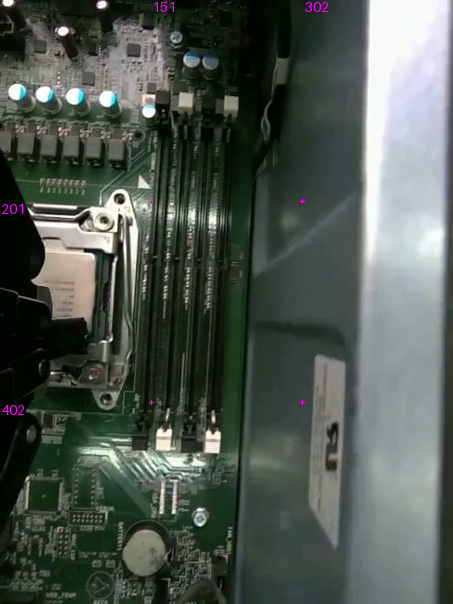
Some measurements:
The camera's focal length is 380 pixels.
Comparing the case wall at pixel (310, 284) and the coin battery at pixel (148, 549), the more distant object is the coin battery.
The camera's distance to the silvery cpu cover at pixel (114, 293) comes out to 17.3 cm.
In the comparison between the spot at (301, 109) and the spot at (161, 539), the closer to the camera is the spot at (301, 109).
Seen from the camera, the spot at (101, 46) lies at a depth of 18.1 cm.
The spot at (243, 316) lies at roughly 17.6 cm from the camera.
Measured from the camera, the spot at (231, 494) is 17.4 cm away.
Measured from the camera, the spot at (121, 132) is 17.9 cm away.
